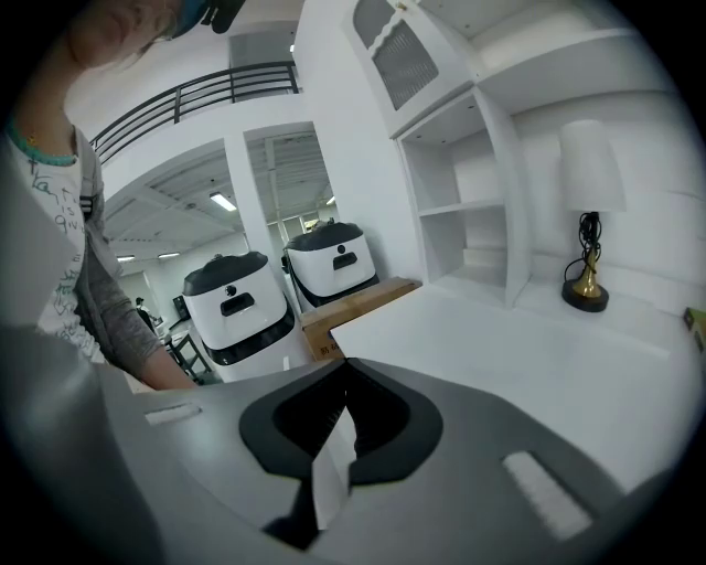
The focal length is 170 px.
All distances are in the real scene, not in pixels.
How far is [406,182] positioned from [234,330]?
3.131 ft

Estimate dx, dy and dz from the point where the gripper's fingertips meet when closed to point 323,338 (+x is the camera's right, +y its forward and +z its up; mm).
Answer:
(-112, 624, -220)

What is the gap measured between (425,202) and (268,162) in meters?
2.747

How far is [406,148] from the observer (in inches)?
16.40

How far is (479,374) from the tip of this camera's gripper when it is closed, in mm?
262

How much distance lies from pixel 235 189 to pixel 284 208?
2909mm

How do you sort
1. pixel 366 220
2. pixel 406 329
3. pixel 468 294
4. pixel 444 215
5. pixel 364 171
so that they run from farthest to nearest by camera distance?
pixel 366 220, pixel 364 171, pixel 444 215, pixel 468 294, pixel 406 329

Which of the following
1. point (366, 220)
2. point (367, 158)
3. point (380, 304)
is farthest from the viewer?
point (366, 220)

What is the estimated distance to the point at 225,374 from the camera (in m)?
0.693

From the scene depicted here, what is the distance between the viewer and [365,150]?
90.7 centimetres

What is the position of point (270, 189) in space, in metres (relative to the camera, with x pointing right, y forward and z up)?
(-1.787, 3.302, 2.028)

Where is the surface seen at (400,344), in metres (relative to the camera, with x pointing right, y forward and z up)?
(0.111, 0.337, -0.143)

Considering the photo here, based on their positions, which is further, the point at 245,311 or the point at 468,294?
the point at 245,311

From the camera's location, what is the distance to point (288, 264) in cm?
115.7

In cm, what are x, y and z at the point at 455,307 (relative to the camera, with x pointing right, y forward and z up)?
(28.1, 39.7, -7.7)

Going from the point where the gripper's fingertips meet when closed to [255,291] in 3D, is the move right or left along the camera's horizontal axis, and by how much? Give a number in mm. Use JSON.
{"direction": "left", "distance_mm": 467}

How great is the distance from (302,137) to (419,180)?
2.477 metres

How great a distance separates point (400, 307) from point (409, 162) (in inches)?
17.41

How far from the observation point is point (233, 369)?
69.3cm

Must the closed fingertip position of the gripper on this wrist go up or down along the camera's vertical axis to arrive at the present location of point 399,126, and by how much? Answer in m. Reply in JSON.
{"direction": "up", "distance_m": 0.486}

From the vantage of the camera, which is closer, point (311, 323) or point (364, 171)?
point (311, 323)

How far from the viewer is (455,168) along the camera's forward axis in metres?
0.502

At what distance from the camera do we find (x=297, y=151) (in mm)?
2273

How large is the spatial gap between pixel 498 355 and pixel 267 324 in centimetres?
91.0

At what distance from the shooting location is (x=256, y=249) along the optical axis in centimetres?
147.8

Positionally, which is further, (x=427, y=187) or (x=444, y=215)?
(x=444, y=215)

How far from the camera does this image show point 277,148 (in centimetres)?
198.1
